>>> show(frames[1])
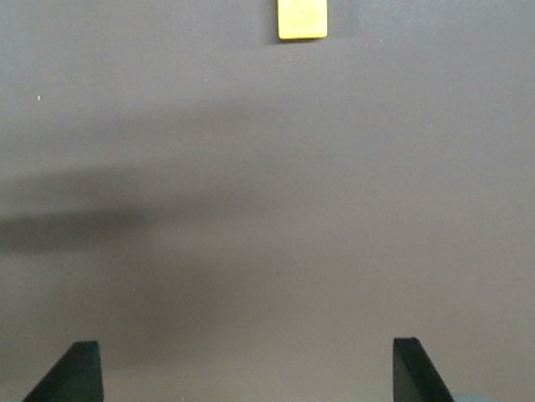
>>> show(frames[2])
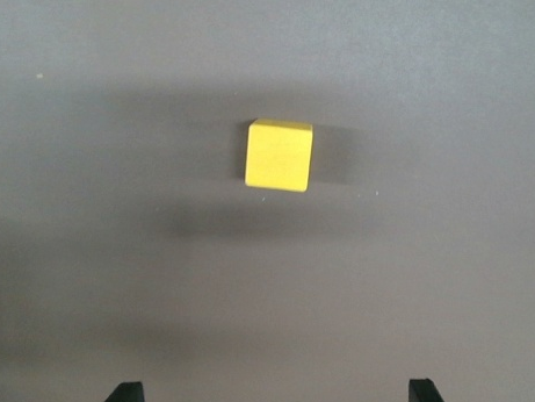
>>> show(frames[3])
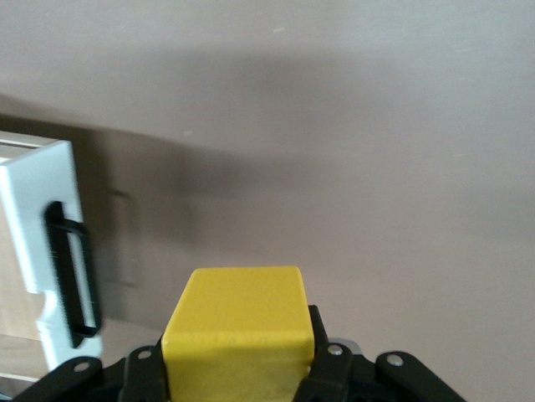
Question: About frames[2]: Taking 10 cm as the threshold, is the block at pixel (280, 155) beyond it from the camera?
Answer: Yep.

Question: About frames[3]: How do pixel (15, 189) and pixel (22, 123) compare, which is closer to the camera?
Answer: Pixel (15, 189).

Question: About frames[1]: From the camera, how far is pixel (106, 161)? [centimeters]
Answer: 61 cm.

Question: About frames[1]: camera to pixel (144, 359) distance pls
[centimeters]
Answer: 69 cm.

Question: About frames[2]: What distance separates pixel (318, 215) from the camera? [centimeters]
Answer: 42 cm.

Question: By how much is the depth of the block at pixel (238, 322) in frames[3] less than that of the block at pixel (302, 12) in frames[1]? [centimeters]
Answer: 39 cm.

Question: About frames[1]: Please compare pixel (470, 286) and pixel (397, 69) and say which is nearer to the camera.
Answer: Pixel (397, 69).

